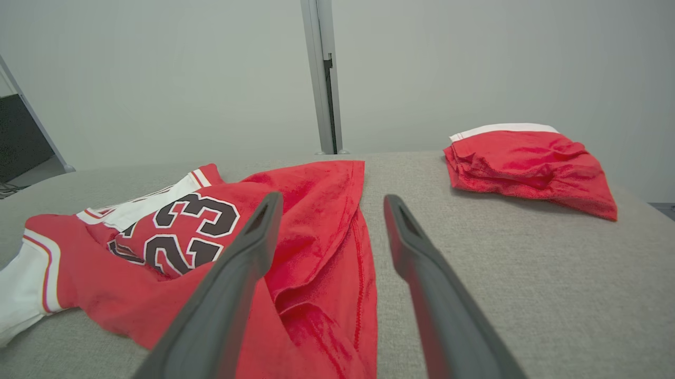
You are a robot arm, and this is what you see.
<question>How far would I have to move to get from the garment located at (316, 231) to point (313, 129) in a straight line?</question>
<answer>~531 millimeters</answer>
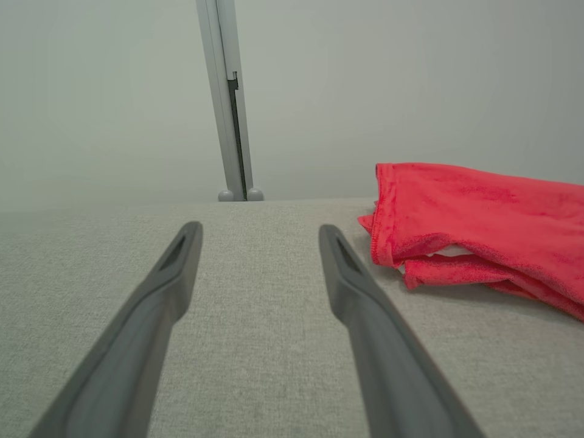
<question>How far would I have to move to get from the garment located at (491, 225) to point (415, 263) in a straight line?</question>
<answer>~66 millimeters</answer>
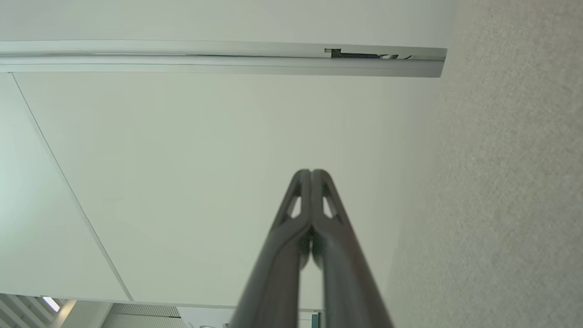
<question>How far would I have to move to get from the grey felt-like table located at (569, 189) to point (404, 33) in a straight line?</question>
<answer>~546 millimeters</answer>
